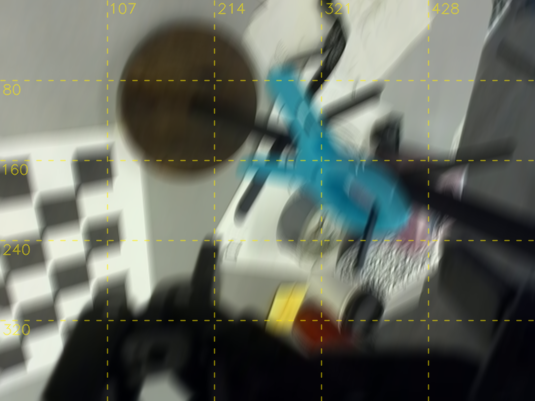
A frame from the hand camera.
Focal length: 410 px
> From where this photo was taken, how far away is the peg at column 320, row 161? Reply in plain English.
24.8 centimetres, roughly.
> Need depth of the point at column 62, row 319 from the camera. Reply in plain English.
Roughly 46.0 centimetres.
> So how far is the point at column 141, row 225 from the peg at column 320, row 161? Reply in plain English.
That's roughly 29.9 centimetres.
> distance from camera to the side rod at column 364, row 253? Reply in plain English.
The depth is 22.1 centimetres.
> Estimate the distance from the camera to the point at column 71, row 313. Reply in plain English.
46.4 centimetres, roughly.
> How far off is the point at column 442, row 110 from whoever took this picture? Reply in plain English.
Close to 76.3 centimetres.
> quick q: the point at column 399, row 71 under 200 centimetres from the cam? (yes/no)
Yes.
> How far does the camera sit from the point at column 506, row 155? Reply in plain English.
The point at column 506, row 155 sits about 26.7 centimetres away.
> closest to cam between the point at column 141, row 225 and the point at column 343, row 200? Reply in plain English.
Looks like the point at column 343, row 200.
